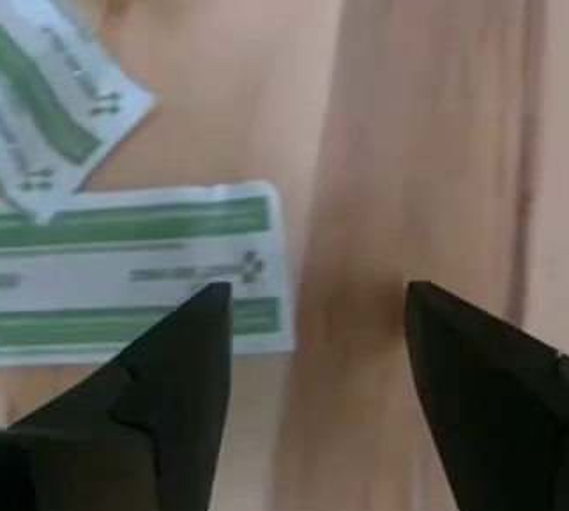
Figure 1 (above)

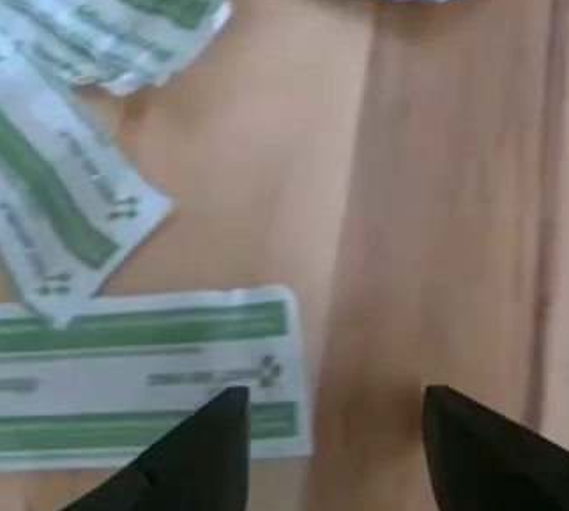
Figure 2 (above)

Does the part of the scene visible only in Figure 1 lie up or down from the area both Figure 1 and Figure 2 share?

down

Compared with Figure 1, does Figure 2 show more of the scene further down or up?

up

